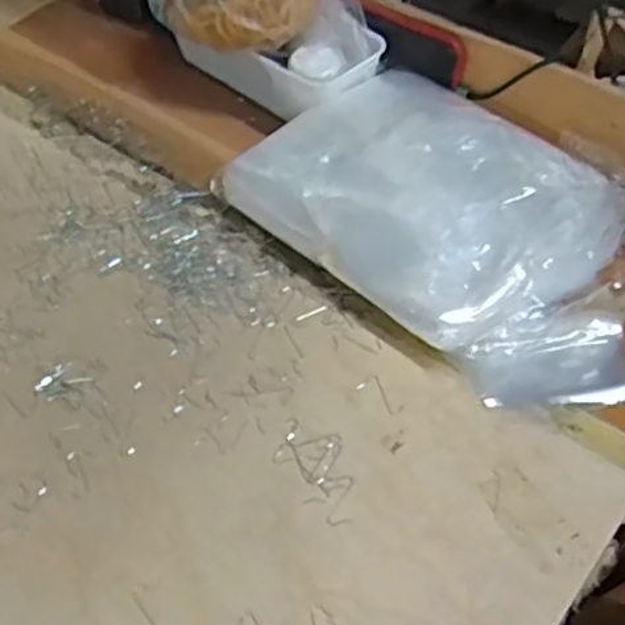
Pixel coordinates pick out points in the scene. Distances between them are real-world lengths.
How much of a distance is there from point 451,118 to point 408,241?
0.124 m

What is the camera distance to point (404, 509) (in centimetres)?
46.5

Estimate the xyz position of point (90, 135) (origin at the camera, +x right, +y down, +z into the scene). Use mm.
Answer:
(-196, -151, 690)

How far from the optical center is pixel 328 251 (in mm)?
562

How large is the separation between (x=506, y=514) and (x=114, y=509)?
24.6cm

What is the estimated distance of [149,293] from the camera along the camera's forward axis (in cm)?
57.6

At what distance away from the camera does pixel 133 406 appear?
20.04 inches

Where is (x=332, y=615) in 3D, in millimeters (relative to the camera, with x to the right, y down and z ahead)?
(12, 175, 417)

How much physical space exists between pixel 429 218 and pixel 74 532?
12.52 inches

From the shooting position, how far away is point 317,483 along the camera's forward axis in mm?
475

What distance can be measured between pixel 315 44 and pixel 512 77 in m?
0.160

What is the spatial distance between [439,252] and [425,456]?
5.57 inches

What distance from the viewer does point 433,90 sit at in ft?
2.101

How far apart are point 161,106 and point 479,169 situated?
0.310 metres

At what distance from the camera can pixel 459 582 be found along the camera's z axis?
0.431m

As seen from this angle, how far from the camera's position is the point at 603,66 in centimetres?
111.1

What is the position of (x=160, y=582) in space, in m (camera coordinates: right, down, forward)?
(-0.090, 0.161, 0.430)

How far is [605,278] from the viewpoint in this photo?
0.580 metres
